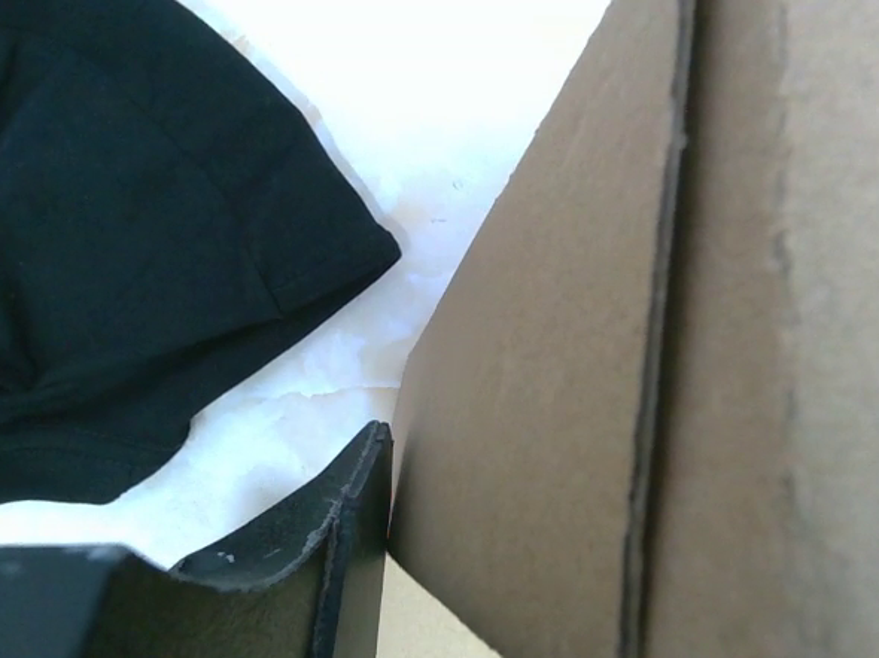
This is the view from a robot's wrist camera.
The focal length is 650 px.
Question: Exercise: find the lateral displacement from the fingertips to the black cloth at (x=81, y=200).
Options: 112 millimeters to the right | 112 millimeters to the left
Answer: 112 millimeters to the left

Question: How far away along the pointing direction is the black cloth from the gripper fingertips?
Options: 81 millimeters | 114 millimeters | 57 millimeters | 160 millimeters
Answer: 81 millimeters

